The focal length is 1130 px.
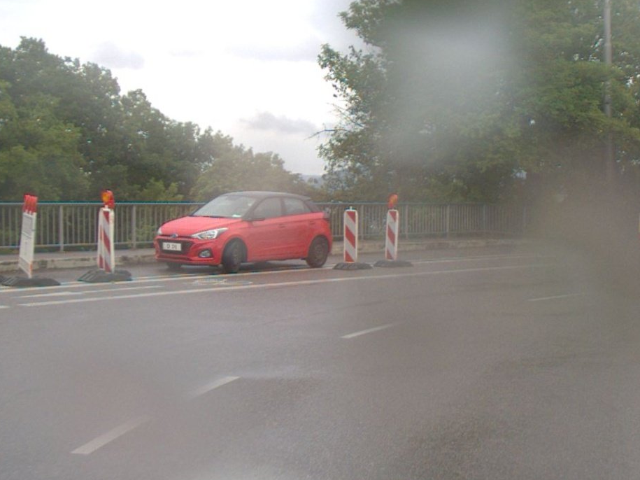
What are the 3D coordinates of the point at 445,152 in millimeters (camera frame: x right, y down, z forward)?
(4150, -2764, 37066)

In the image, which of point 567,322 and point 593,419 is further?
point 567,322

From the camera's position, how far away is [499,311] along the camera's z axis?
1603cm

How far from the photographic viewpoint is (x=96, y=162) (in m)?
74.0

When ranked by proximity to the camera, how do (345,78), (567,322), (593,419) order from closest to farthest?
(593,419) → (567,322) → (345,78)

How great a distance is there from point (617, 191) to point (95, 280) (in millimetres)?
25152

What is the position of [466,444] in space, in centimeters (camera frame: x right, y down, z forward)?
(94, 126, 731)

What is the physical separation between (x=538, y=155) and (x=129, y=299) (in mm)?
20919

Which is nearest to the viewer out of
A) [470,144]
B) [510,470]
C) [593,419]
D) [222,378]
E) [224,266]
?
[510,470]

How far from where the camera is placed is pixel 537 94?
34729 millimetres

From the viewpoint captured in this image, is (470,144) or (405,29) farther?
(405,29)

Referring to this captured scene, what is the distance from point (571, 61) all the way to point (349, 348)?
105 feet

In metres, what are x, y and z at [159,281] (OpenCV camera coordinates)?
(-2.76, 0.68, 19.41)

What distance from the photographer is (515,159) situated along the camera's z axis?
34.0m

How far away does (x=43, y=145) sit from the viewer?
67.3 meters

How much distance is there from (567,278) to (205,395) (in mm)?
14418

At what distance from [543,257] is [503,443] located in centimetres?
2115

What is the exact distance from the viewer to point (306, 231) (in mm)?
23052

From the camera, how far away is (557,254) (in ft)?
96.8

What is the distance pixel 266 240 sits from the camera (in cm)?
2216

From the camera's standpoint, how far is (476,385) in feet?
32.0

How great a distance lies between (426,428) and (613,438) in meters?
1.28

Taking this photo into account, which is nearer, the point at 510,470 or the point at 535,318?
the point at 510,470
